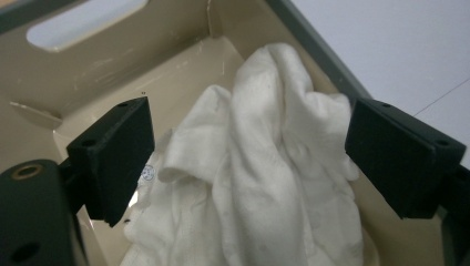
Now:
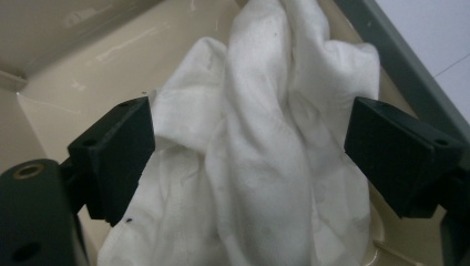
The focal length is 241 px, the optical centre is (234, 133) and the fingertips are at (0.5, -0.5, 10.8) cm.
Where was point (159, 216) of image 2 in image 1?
[170, 241]
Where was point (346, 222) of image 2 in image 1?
[341, 247]
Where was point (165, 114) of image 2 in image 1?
[180, 150]
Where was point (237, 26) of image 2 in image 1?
[240, 77]
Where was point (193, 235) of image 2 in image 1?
[201, 258]
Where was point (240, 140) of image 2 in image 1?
[241, 171]
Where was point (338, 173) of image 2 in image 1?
[331, 202]
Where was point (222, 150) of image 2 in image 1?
[227, 180]
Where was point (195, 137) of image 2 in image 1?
[204, 169]
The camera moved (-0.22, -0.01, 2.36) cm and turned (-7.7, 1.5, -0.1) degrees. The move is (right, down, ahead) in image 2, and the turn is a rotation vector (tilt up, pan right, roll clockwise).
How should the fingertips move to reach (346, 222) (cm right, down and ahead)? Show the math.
In image 1: (341, 247)
Lens distortion: small
Without the rotation = (341, 247) rotated by (7.7, -1.5, 0.1) degrees = (328, 209)
Shift in x = 328 − 346 = -18 px
Pixels from centre = 328 − 234 = 94 px
Depth = (focal length × move right − pixels from centre × move ahead) / shift = (241 × (-0.22) − 94 × 2.36) / (-18) = (-53.02 − 221.84) / (-18) = -274.86 / (-18) = 15.3 cm
Right of the camera = (x − centre x) × depth / focal length = (346 − 234) × 15.3 / 241 = 7.1 cm
Down from the camera = (y − centre y) × depth / focal length = (222 − 133) × 15.3 / 241 = 5.7 cm
Offset = (right, down, depth) − fingertips = (7.1, 5.7, 15.3) − (0.5, -0.5, 10.8) = (6.6, 6.2, 4.5) cm
Would the fingertips close on that exact spot? no
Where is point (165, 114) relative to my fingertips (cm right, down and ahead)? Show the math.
In image 1: (180, 150)
Lens distortion: small
Without the rotation = (180, 150) rotated by (7.7, -1.5, 0.1) degrees = (173, 117)
Shift in x = 173 − 165 = 8 px, too small to triangulate
Estimated depth ≈ 13.0 cm
Right of the camera = (x − centre x) × depth / focal length = (165 − 234) × 13.0 / 241 = -3.7 cm
Down from the camera = (y − centre y) × depth / focal length = (114 − 133) × 13.0 / 241 = -1.0 cm
Offset = (right, down, depth) − fingertips = (-3.7, -1.0, 13.0) − (0.5, -0.5, 10.8) = (-4.2, -0.5, 2.2) cm
Would the fingertips close on that exact spot? no
